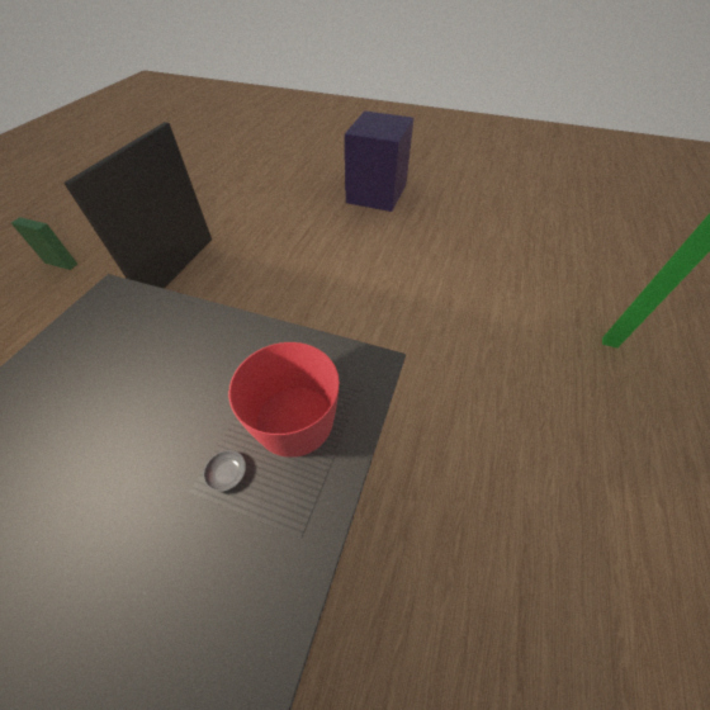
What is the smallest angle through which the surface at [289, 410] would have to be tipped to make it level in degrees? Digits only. 0
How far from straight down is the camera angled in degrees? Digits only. 37
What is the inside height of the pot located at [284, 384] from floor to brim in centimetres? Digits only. 18
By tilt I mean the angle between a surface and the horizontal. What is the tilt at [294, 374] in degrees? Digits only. 82
